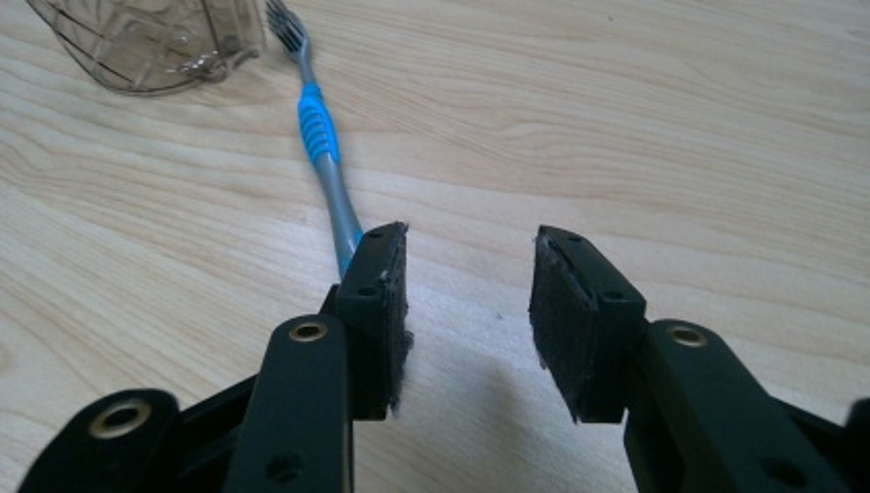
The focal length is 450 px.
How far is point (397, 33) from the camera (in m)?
0.218
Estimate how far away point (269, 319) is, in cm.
13.5
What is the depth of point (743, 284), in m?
0.143
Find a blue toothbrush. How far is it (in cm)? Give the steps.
Pixel: (319, 132)
Opposite edges: (304, 139), (335, 130)
Span in pixels = √((335 − 304)² + (139 − 130)²) = 32 px
True span ≈ 1.2 cm
Depth = focal length × true span / span in pixels = 450 × 1.2 / 32 = 16.9 cm
